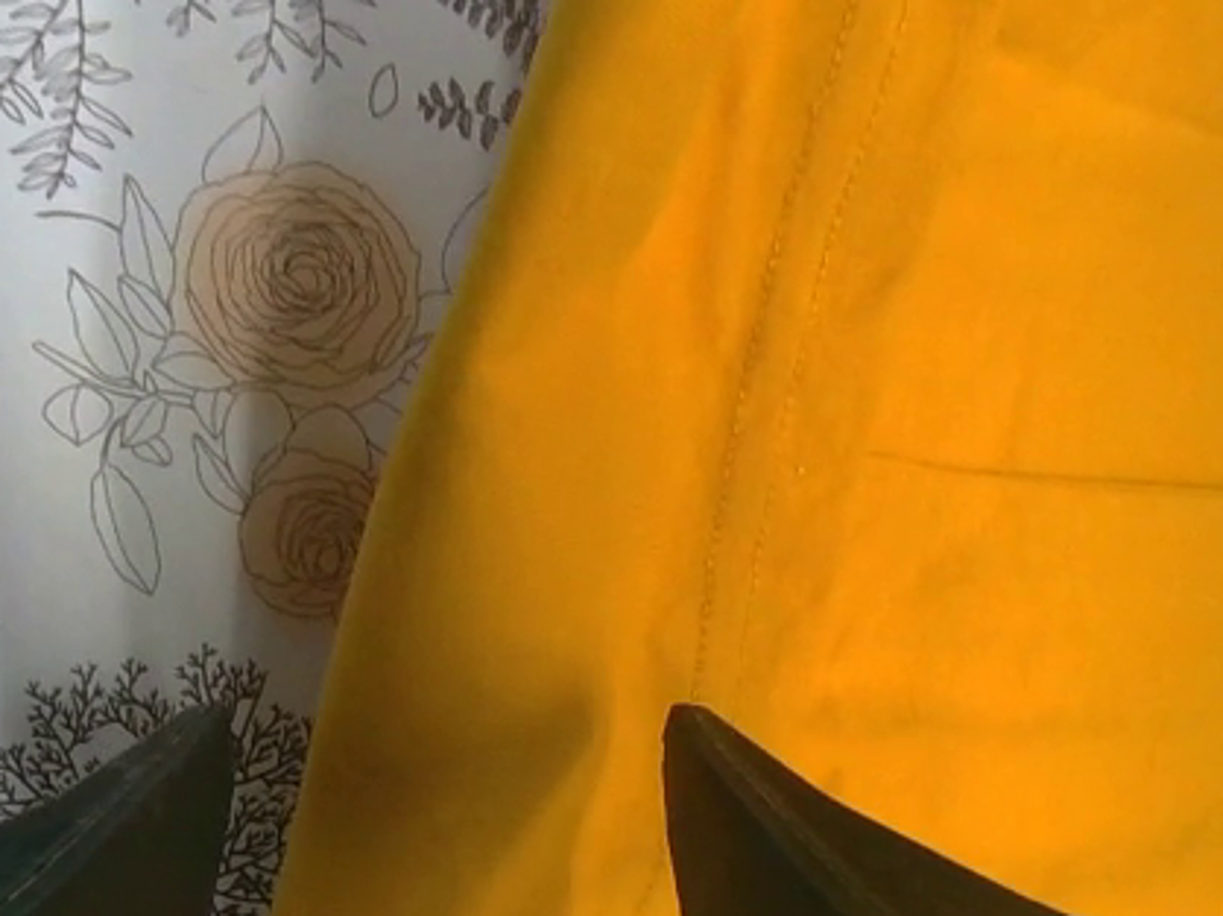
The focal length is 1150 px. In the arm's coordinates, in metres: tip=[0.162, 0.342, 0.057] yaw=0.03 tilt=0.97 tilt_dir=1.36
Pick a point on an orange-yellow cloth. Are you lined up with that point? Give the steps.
Orange-yellow cloth: at (905, 396)
Spot straight below the gripper: (414, 728)
Offset right in the image ~ 0.103 m
Offset up in the image ~ 0.058 m
Image right, in the arm's axes = (cos(yaw), sin(yaw)) = (cos(0.03), sin(0.03)) = (1.000, 0.030)
Image up, in the arm's axes = (-sin(yaw), cos(yaw)) = (-0.030, 1.000)
Move = offset right * image right + offset up * image up = 0.103 * (1.000, 0.030) + 0.058 * (-0.030, 1.000) = (0.101, 0.061) m
Target = tip + move = (0.162, 0.342) + (0.101, 0.061) = (0.263, 0.403) m
Length of the move = sqrt(0.101**2 + 0.061**2) = 0.118 m
Lined up (within 0.02 m)? 0.118 >= 0.02, so no
